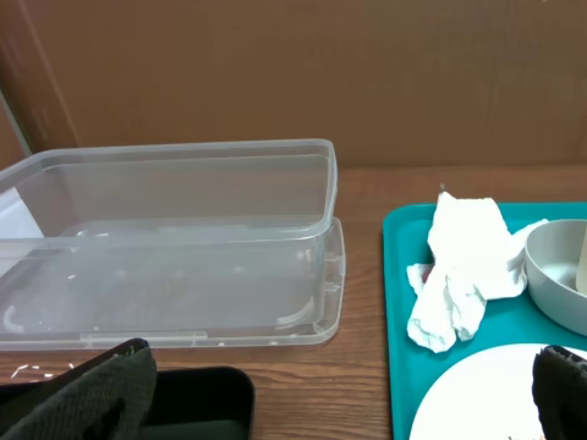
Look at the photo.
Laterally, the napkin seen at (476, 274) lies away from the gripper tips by 10.7 cm to the right.
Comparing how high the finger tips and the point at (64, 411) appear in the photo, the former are higher.
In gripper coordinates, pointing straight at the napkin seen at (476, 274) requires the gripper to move down.
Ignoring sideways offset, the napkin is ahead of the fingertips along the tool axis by 20.5 cm.
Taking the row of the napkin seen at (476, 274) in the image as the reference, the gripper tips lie below it.
